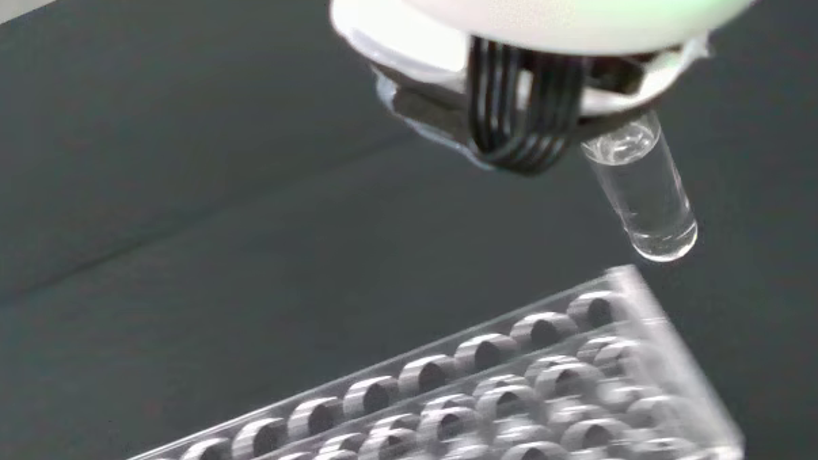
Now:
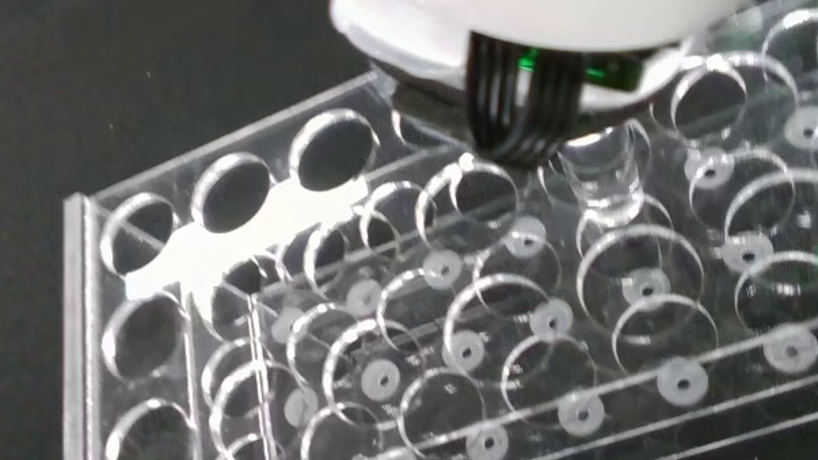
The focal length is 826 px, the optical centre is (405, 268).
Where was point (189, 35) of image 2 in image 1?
[121, 335]
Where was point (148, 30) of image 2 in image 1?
[94, 327]
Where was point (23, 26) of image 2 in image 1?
[3, 311]
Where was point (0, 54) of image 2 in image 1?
out of view
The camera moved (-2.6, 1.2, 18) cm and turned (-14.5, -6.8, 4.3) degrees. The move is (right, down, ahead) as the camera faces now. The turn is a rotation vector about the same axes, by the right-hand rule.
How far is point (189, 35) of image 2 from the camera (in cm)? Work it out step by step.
Match in image 1: (121, 335)
Lens distortion: small
Without the rotation = (121, 335) rotated by (14.5, 6.8, -4.3) degrees = (223, 143)
Parallax in y = 143 − 35 = 108 px
Pixels from centre = 143 − 268 = -125 px
Depth = (focal length × move down − pixels from centre × move ahead) / parallax = (826 × 1.2 − (-125) × 18) / 108 = (991.2 − (-2250)) / 108 = 3241.2 / 108 = 30.0 cm
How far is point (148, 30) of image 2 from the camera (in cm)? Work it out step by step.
Match in image 1: (94, 327)
Lens distortion: small
Without the rotation = (94, 327) rotated by (14.5, 6.8, -4.3) degrees = (197, 137)
Parallax in y = 137 − 30 = 107 px
Pixels from centre = 137 − 268 = -131 px
Depth = (focal length × move down − pixels from centre × move ahead) / parallax = (826 × 1.2 − (-131) × 18) / 107 = (991.2 − (-2358)) / 107 = 3349.2 / 107 = 31.3 cm
